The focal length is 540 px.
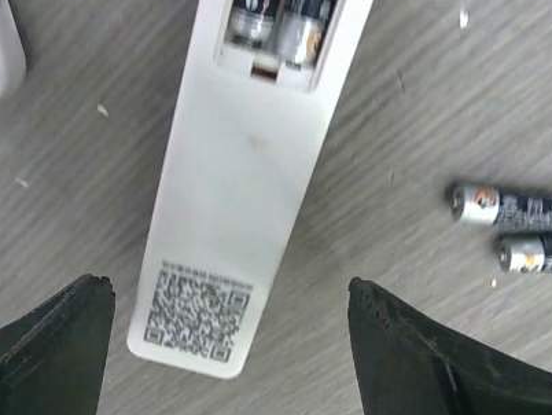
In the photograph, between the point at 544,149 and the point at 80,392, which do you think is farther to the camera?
the point at 544,149

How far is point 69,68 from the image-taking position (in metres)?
0.14

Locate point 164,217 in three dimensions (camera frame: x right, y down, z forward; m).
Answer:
(-0.028, 0.003, 0.134)

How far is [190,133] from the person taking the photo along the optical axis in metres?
0.12

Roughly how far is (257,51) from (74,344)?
7.4 centimetres

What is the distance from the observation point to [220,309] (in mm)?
146

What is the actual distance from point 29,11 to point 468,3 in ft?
0.36

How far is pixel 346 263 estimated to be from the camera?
16.4 centimetres

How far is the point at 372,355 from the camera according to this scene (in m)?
0.12

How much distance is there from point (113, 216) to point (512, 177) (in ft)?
0.37

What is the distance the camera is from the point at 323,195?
155 mm

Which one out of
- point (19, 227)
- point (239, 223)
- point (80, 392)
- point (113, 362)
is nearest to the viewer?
point (80, 392)

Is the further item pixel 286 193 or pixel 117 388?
pixel 117 388

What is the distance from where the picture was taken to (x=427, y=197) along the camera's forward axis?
15.4cm

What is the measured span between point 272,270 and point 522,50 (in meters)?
0.08

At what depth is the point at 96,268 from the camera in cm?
16.6

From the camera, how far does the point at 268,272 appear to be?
0.14 m

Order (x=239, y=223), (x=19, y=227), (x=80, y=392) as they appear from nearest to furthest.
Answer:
(x=80, y=392), (x=239, y=223), (x=19, y=227)

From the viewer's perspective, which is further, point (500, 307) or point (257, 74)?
point (500, 307)

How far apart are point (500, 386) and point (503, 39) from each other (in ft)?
0.31

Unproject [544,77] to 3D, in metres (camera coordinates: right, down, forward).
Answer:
(0.067, -0.032, 0.140)

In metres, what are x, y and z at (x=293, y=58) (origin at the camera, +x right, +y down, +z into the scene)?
(0.004, -0.032, 0.119)
